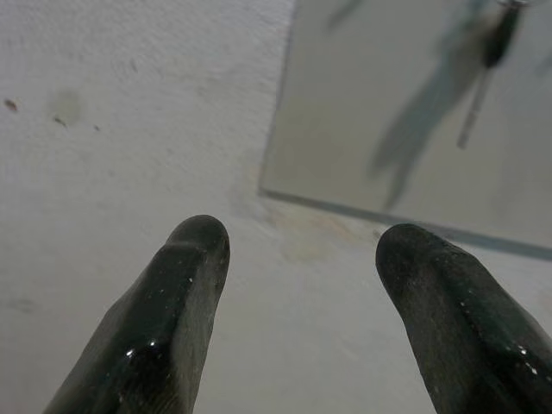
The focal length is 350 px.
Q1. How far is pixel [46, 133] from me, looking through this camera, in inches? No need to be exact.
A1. 10 inches

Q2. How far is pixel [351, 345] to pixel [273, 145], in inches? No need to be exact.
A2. 7 inches

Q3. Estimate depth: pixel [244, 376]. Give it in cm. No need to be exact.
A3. 33 centimetres

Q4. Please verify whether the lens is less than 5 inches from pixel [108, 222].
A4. nope

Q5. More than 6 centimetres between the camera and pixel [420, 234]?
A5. yep

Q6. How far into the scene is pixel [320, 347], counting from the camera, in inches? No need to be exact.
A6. 12 inches

